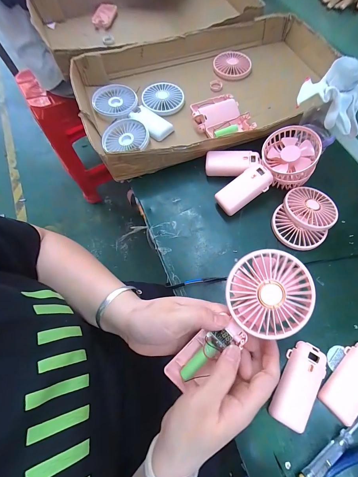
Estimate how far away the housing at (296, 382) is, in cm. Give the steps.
Edge pixels: (312, 344), (282, 424)
Real span: about 10.4 cm
Span in the image = sqrt((312 - 282)^2 + (424 - 344)^2) = 85 px
Focal length: about 220 px
Distance from the camera = focal length * real span / span in the image = 220 * 10.4 / 85 = 26.9 cm
